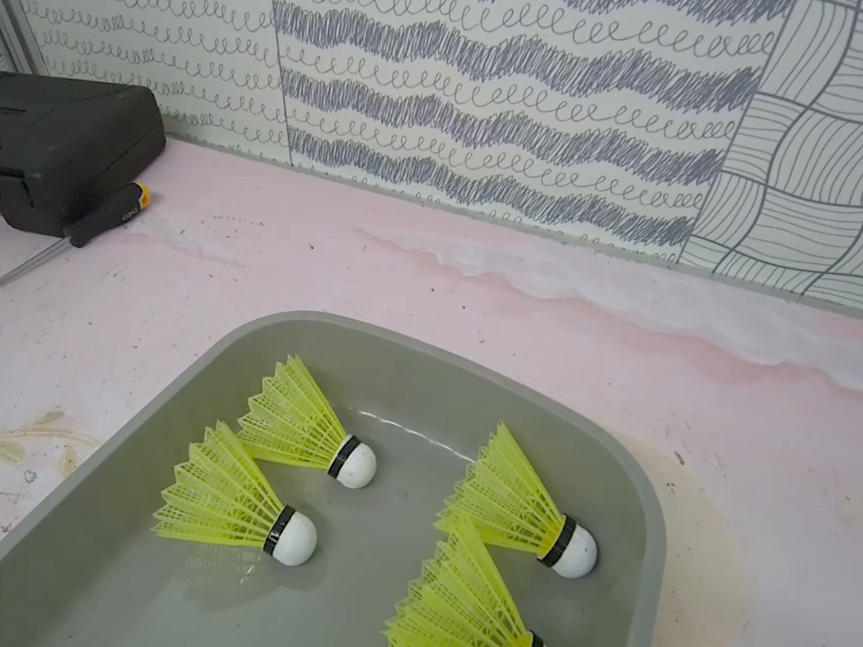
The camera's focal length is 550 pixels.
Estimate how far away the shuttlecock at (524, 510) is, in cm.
28.0
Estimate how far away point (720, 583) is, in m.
0.292
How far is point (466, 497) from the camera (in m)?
0.271
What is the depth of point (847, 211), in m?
0.412
